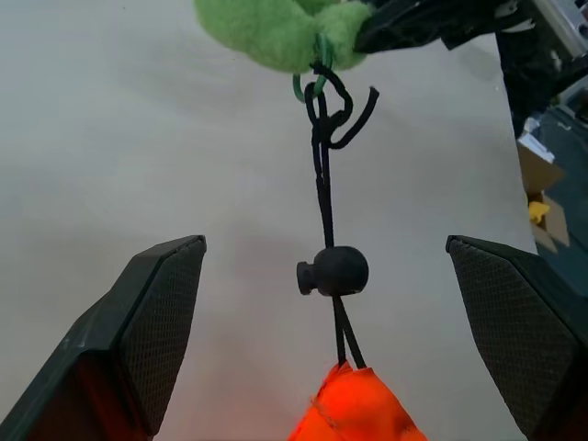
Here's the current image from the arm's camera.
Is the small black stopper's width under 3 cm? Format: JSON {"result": true}
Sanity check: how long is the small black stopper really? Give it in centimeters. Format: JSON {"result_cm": 2.0}
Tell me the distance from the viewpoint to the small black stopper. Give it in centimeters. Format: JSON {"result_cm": 9.6}
